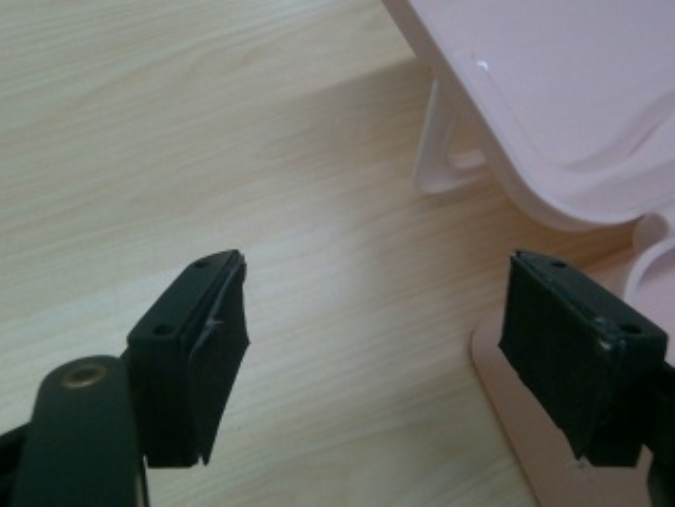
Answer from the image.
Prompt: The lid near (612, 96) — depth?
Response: 18.3 cm.

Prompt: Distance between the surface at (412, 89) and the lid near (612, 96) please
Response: 12.5 cm.

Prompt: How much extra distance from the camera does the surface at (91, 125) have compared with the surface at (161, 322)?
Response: 17.9 cm.

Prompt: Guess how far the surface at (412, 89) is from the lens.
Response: 28.3 cm.

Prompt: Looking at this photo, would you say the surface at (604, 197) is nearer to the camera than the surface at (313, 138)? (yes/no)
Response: Yes.

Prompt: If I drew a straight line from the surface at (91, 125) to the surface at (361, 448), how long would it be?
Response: 22.6 cm.

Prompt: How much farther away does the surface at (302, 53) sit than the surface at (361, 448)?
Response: 5.1 cm.

